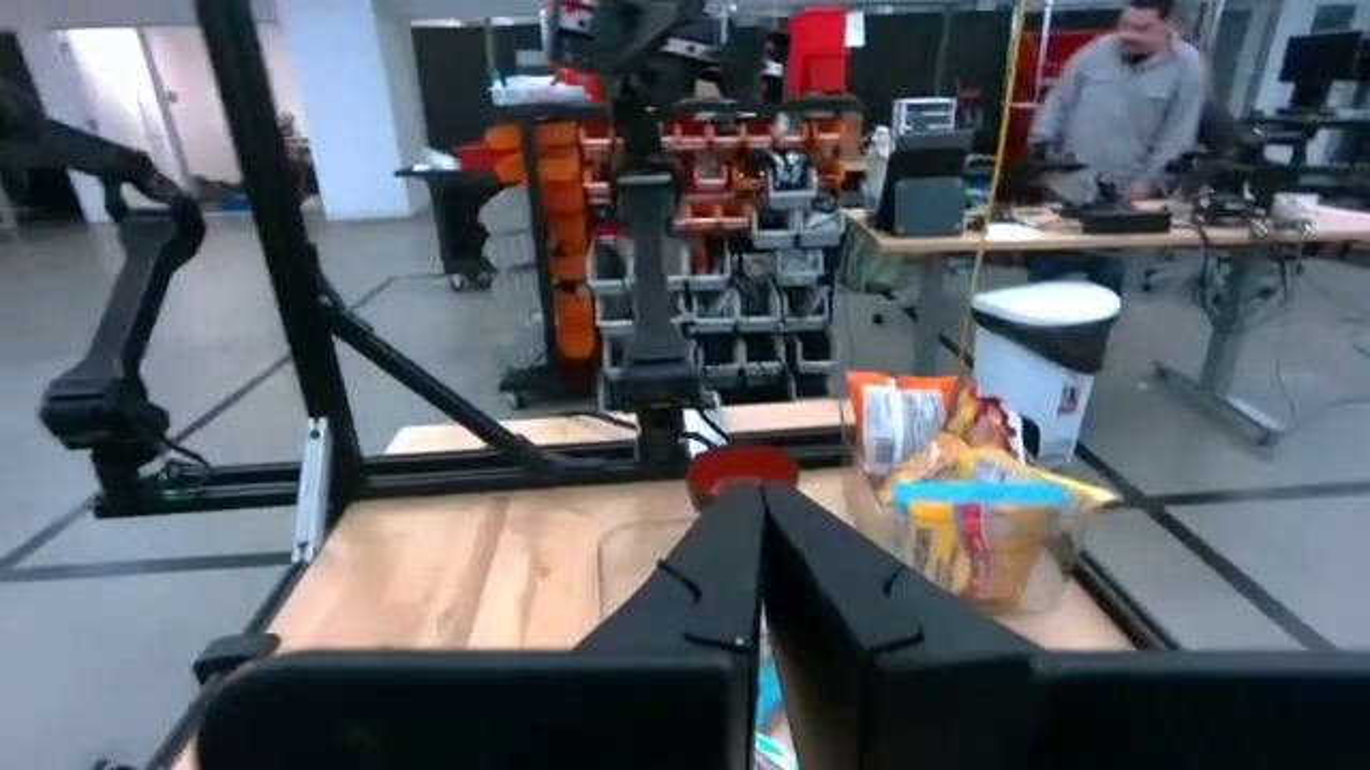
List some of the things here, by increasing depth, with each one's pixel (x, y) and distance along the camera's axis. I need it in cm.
clear plastic snack bin: [994, 531]; 53.7 cm
wooden workbench: [519, 570]; 66.5 cm
orange snack bag: [857, 381]; 73.1 cm
white trash can: [1039, 349]; 208.7 cm
black computer monitor: [932, 155]; 218.0 cm
gray storage bin: [803, 197]; 222.5 cm
wooden workbench: [1328, 223]; 223.7 cm
gray storage bin: [760, 238]; 228.1 cm
gray storage bin: [827, 236]; 228.4 cm
gray storage bin: [805, 309]; 240.5 cm
gray storage bin: [812, 351]; 248.6 cm
orange storage bin: [561, 197]; 263.7 cm
orange storage bin: [568, 234]; 269.5 cm
orange storage bin: [564, 268]; 276.5 cm
orange storage bin: [572, 306]; 281.4 cm
black computer monitor: [1311, 63]; 400.6 cm

